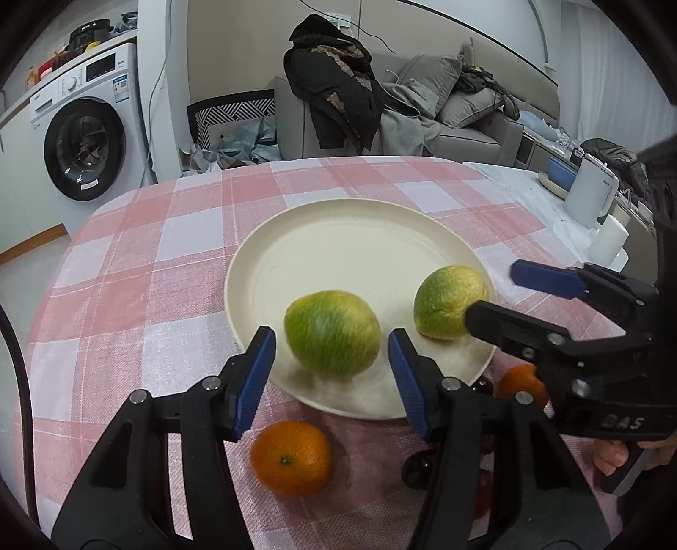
Given the spot at pixel column 537, row 350 and the spot at pixel column 405, row 461, the farther one from the lens is the spot at pixel column 405, row 461.
A straight line from the spot at pixel column 463, row 78 to the spot at pixel column 405, row 461 would be sixty-three inches long.
distance from the spot at pixel column 537, row 350 to the spot at pixel column 288, row 184 is roughly twelve inches
The spot at pixel column 254, row 435 lies at a distance from the spot at pixel column 422, row 454 of about three inches.
Between the spot at pixel column 463, row 78 and the spot at pixel column 422, row 454, the object deeper in the scene is the spot at pixel column 463, row 78.
Looking through the camera, the spot at pixel column 288, row 184 is about twelve inches away.
The nearer to the camera, of the spot at pixel column 254, row 435 and the spot at pixel column 430, row 146, is the spot at pixel column 254, row 435.
